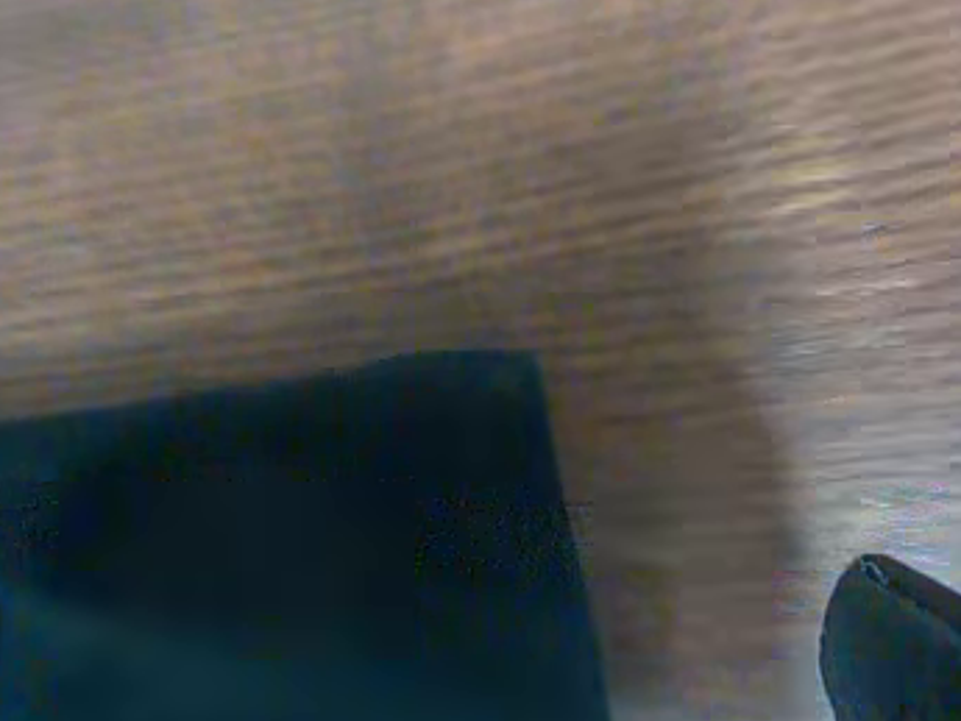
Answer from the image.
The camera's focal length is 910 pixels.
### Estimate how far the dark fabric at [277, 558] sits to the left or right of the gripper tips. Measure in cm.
1.6cm left

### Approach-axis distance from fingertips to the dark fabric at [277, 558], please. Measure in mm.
Approx. 16mm

